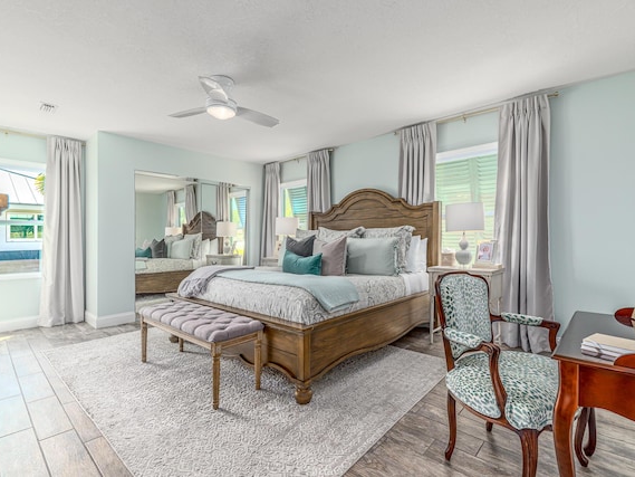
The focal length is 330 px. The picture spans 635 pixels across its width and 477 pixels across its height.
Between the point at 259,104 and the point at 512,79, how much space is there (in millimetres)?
2493

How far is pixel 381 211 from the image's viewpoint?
14.7ft

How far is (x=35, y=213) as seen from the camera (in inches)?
186

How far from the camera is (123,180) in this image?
4631mm

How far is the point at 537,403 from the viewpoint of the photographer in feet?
4.39

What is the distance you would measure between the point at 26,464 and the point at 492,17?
3765mm

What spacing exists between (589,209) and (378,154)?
257 centimetres

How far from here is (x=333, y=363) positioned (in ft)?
8.47

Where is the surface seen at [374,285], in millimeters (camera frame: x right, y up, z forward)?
(552, -450, 3111)

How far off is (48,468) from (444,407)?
91.2 inches

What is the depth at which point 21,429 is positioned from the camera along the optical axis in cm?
209

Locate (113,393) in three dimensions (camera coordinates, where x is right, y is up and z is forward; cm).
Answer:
(-152, -116, 250)

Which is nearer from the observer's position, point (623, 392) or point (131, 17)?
point (623, 392)

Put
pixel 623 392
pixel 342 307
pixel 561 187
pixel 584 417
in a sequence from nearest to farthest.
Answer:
pixel 623 392, pixel 584 417, pixel 342 307, pixel 561 187

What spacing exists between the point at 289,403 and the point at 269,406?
5.5 inches

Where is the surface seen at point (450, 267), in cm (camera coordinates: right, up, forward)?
(146, -32, 351)

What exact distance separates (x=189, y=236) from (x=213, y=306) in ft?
8.40

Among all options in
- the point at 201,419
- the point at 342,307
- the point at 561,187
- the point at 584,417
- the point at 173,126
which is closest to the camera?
the point at 584,417

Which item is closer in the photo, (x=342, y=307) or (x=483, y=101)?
(x=342, y=307)

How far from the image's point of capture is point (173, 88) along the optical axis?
3163 mm

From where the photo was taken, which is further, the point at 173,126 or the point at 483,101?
the point at 173,126

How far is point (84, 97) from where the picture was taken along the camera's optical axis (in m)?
3.35

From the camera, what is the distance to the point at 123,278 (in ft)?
15.2
